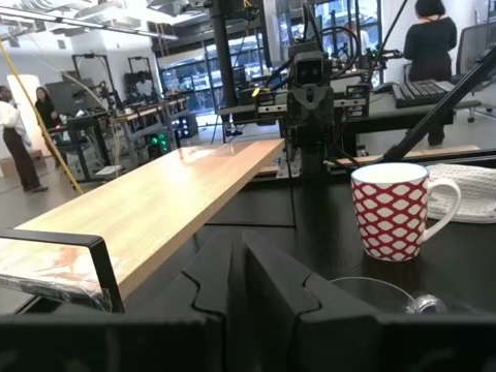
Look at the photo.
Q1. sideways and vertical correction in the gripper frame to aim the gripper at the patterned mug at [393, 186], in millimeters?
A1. Right: 200 millimeters, down: 70 millimeters.

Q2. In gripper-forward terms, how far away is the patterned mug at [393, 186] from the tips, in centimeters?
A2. 25.9 centimeters.

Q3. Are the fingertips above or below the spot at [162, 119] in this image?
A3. Below.

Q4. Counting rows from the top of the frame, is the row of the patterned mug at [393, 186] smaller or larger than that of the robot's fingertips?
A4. Smaller.

